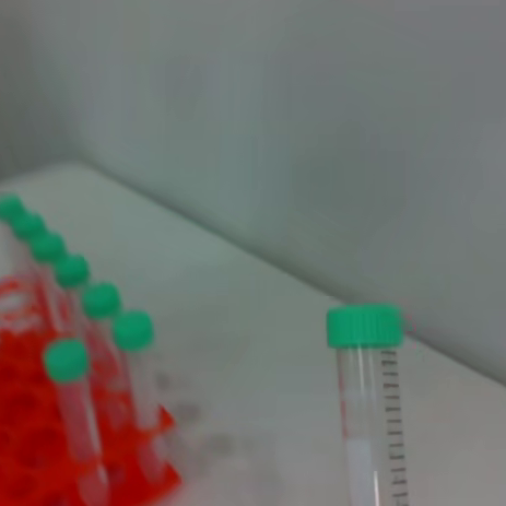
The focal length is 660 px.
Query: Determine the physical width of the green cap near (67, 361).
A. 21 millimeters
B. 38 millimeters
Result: A.
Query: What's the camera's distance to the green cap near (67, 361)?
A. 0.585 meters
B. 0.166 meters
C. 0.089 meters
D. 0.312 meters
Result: D.
